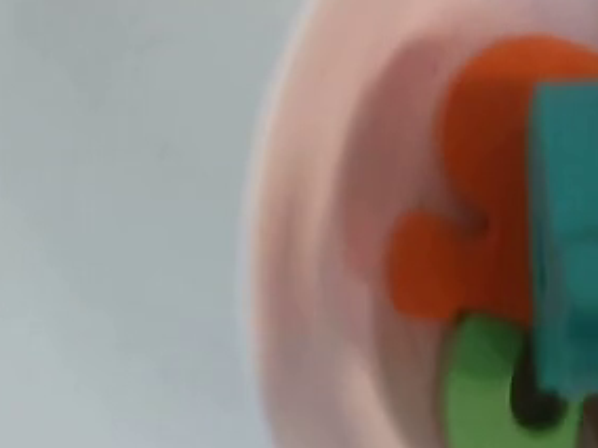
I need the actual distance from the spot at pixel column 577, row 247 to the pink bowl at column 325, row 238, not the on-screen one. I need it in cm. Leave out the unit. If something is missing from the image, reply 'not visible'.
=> 3.4
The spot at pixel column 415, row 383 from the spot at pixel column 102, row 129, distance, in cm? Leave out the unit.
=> 5.8
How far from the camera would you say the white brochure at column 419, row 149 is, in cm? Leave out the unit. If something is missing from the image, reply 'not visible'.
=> not visible
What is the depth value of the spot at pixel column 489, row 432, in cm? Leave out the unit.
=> 16.8
